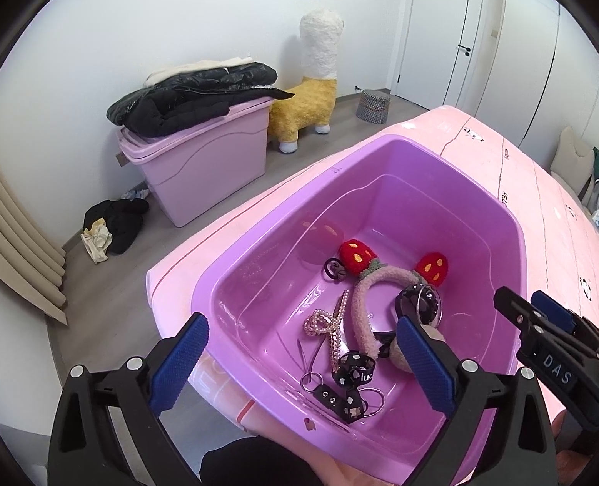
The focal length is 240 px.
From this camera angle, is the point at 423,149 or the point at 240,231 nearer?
the point at 423,149

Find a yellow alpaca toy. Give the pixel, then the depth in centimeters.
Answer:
[310, 92], 130.5 centimeters

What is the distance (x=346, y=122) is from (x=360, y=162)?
5.862 ft

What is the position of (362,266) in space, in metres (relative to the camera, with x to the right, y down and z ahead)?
(0.094, 0.034, 0.342)

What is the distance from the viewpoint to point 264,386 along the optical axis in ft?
0.37

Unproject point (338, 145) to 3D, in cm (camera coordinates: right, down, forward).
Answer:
(26.8, -67.8, 151.7)

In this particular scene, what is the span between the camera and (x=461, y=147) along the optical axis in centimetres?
70.9

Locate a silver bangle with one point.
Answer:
(417,306)

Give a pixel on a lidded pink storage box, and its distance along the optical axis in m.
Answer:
(202, 160), 0.890 m

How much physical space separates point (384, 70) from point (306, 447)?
328.3cm

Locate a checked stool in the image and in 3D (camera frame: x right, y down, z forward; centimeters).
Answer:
(374, 105), at (62.0, -116.5, 167.2)

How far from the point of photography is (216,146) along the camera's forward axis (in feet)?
2.92

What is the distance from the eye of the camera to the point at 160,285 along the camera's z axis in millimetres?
353

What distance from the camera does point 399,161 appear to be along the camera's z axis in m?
0.32

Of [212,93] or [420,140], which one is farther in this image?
[212,93]

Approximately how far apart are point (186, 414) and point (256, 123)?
1.21 m

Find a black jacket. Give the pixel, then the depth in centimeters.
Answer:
[187, 96], 72.4 centimeters

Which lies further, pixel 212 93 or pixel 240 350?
pixel 212 93

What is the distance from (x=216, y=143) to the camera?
88.4 centimetres

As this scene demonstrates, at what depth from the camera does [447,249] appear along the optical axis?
0.35m

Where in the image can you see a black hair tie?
[334, 269]

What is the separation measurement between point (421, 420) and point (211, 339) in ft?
0.74

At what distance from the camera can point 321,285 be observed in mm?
355
